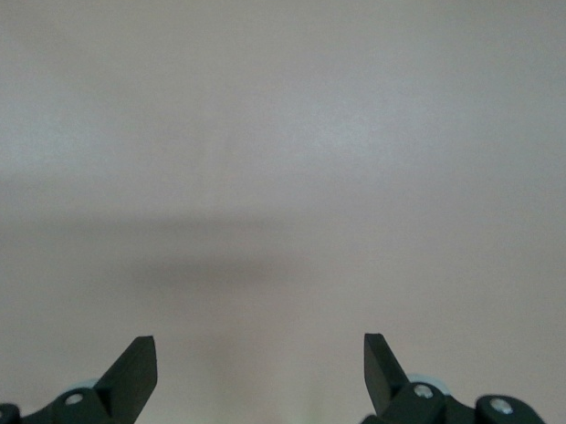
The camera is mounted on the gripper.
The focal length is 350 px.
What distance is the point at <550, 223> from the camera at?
Depth: 62.1 cm.
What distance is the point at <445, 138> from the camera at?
Depth: 60.7 cm.
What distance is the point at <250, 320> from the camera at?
Depth: 66.2 cm.
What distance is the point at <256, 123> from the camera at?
Depth: 61.4 cm.
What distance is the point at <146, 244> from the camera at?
Depth: 64.7 cm.
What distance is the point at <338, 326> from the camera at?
Depth: 65.8 cm.
